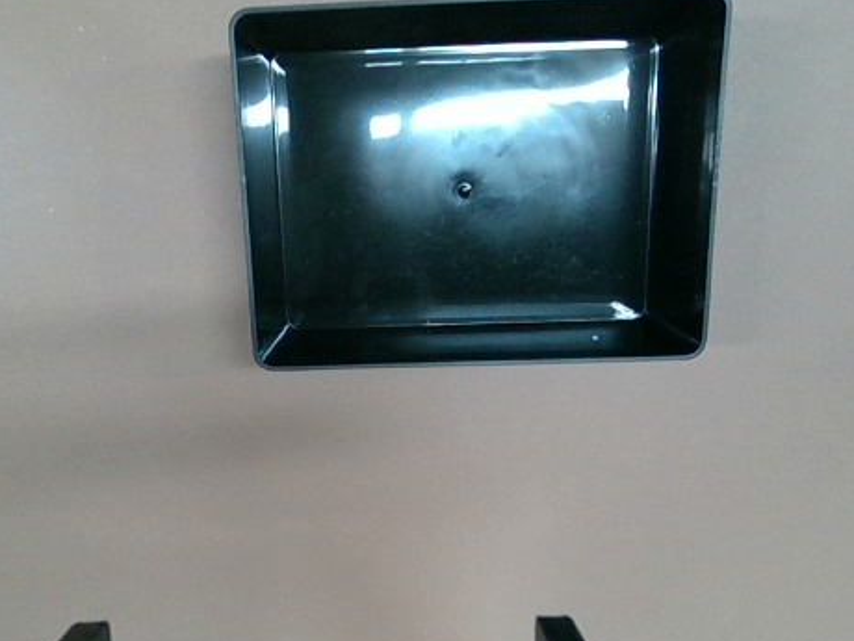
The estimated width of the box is thirty-three centimetres.
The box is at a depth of fifty-five centimetres.
